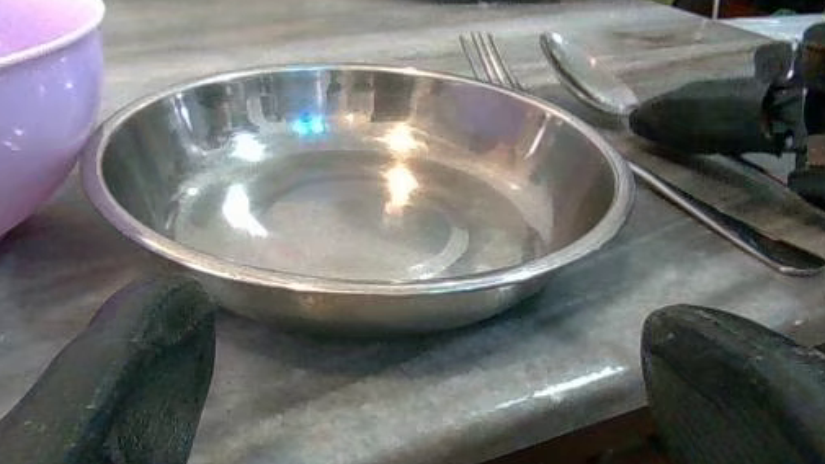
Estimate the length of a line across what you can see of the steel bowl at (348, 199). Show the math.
True size ≈ 14.7 cm
Edge pixels: (90, 199), (631, 199)
Apparent size = 631 - 90 = 541 px
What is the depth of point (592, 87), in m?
0.312
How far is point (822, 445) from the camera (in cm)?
6.5
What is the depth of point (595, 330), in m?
0.184
